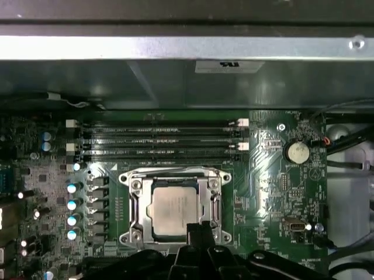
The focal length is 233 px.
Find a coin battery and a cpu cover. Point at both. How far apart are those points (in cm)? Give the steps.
Coin battery: pixel (297, 153), depth ~ 21.1 cm
Cpu cover: pixel (141, 210), depth ~ 20.7 cm
Offset across the image ~ 15.0 cm
Depth offset = 21.1 - 20.7 = 0.4 cm
Total distance = sqrt(offset across the image**2 + depth offset**2) = sqrt(15.0**2 + 0.4**2) = 15.0 cm
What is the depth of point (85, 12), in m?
0.064
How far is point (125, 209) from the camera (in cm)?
21.2
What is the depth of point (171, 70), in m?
0.111
